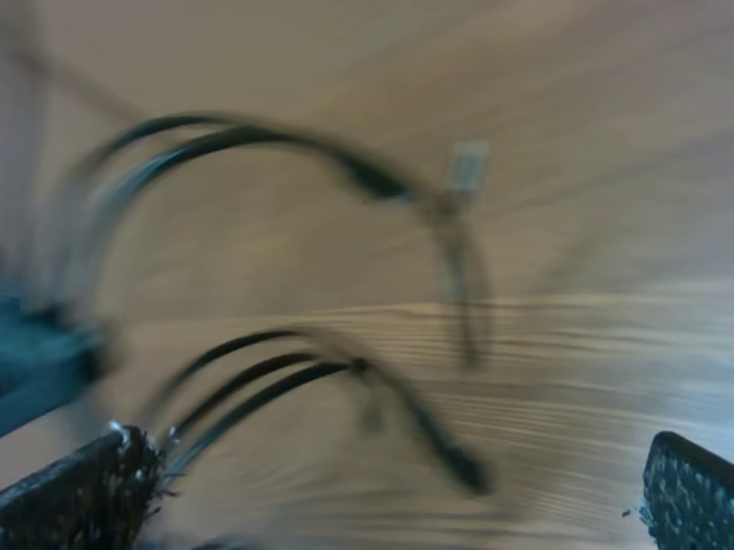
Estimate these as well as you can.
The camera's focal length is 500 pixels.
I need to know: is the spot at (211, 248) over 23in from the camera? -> yes
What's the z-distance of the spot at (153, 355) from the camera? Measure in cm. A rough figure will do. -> 81cm or so.
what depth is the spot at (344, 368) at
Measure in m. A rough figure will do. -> The depth is 0.50m.
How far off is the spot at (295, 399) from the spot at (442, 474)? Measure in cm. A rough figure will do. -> Best guess: 20cm.
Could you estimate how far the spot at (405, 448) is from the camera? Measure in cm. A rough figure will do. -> Looks like 42cm.
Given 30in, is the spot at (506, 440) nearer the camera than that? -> yes
